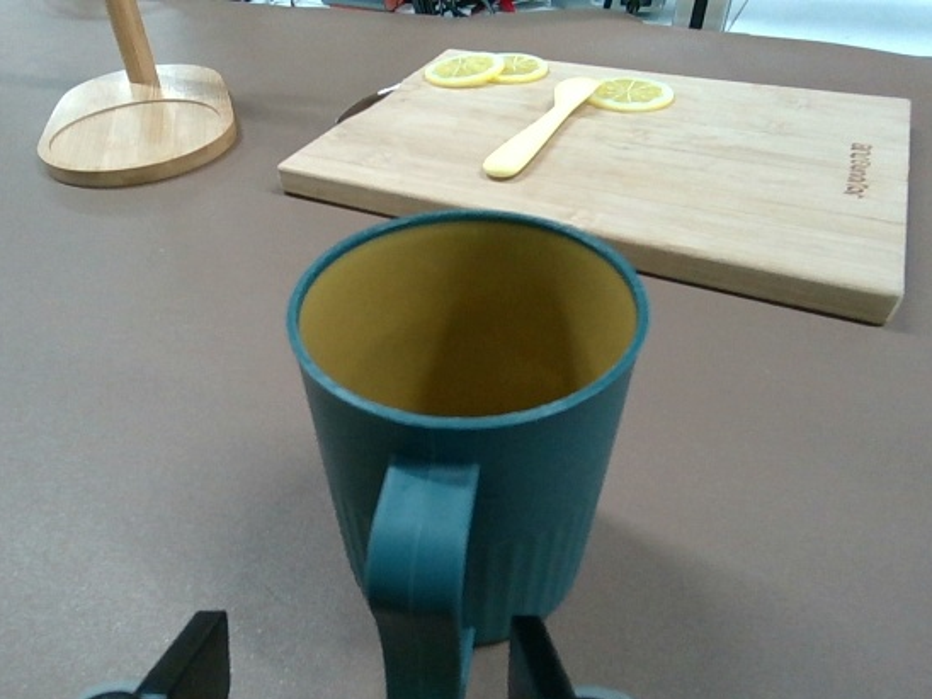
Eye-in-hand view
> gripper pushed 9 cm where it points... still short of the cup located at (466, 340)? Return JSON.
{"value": false}
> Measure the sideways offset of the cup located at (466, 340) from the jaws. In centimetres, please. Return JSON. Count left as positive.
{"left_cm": -2.7}
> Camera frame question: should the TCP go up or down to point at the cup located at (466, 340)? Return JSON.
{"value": "up"}
